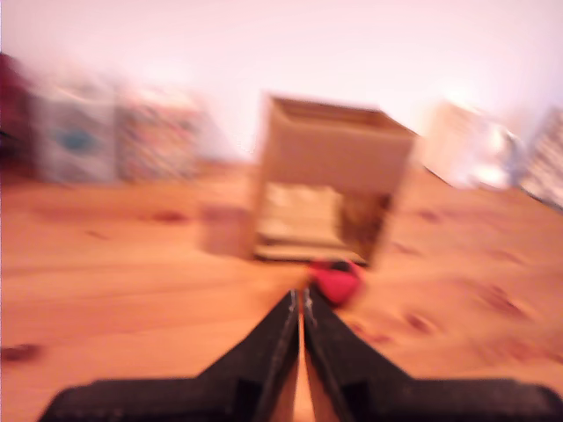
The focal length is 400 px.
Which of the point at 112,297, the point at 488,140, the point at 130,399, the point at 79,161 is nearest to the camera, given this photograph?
the point at 130,399

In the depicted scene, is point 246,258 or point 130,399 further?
point 246,258

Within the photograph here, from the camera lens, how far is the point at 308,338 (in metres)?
0.106

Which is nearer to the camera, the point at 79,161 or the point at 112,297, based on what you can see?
the point at 112,297

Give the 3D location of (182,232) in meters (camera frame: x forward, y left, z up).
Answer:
(0.504, 0.129, -0.023)

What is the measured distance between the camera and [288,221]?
53.8 cm

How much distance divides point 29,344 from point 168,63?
0.471 meters

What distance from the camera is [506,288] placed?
1.617 ft

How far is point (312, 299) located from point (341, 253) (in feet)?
1.277

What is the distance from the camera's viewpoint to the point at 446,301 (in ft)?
1.474

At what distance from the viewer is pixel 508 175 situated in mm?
863

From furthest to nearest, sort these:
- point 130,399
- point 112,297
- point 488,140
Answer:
point 488,140 > point 112,297 > point 130,399

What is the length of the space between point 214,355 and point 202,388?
1.016ft

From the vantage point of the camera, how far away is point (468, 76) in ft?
2.670

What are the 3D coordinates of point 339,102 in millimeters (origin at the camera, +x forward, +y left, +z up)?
(761, -107, 215)

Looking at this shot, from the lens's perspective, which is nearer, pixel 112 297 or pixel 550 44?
pixel 112 297

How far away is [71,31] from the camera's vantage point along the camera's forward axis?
58.0 cm

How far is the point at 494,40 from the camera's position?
0.788 m

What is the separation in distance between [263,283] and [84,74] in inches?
17.47

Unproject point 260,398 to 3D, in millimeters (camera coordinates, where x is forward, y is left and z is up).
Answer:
(66, 4, -30)

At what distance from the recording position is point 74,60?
23.65 inches

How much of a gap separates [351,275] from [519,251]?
0.324m

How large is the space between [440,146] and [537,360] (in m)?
0.537
